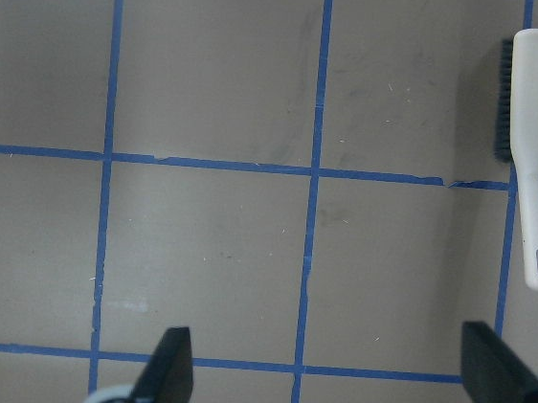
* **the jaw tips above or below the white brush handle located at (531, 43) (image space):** below
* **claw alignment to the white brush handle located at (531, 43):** right 9.5 inches, then up 6.4 inches
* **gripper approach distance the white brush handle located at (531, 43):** 13.0 inches
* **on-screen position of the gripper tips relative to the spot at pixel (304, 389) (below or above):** above
